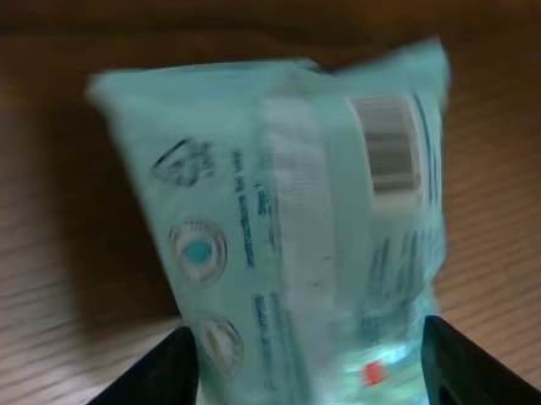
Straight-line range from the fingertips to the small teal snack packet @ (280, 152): 5 centimetres.
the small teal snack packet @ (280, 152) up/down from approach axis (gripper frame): Up by 5 centimetres.
